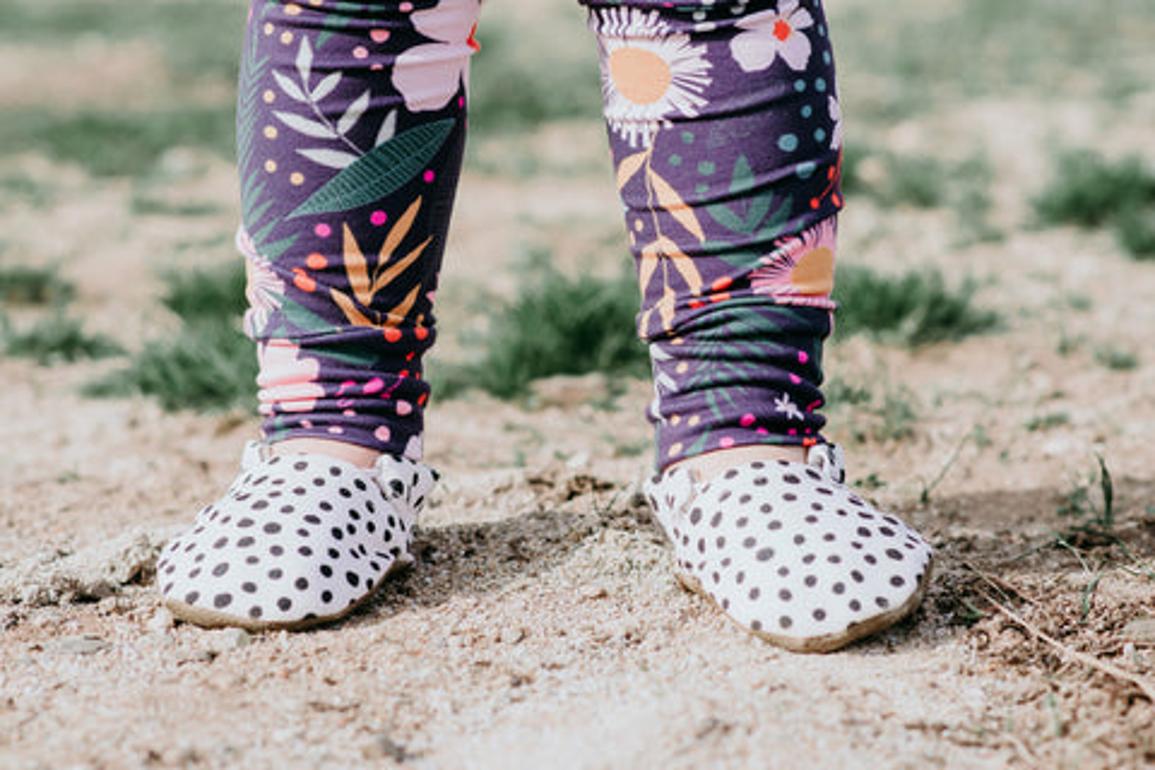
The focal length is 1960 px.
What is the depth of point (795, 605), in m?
0.606
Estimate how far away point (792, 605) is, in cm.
60.6
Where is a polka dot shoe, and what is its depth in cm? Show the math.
Position in the image: (792, 549)
Edge pixels: (648, 496), (922, 595)
Size in pixels = sqrt((922 - 648)^2 + (595 - 496)^2) = 291 px
Physical size ≈ 9.3 cm
Depth = focal length * physical size / size in pixels = 1960 * 9.3 / 291 = 62.6 cm
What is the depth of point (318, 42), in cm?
65.2
